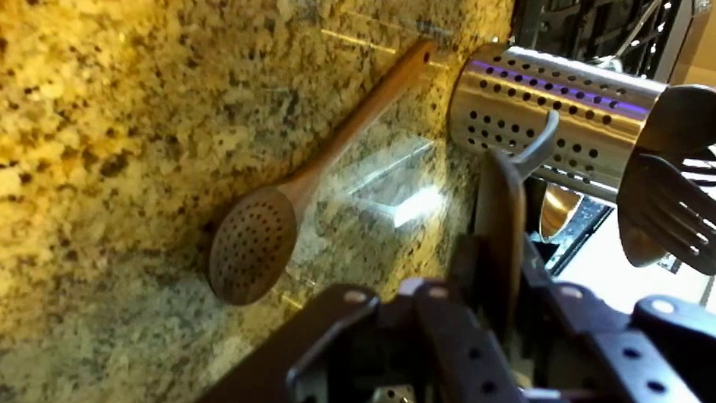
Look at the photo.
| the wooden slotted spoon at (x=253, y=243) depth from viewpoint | 382 mm |
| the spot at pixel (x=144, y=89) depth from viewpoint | 288 mm |
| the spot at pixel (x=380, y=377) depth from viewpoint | 121 mm |
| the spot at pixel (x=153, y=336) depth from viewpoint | 354 mm |
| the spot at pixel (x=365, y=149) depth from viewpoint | 467 mm |
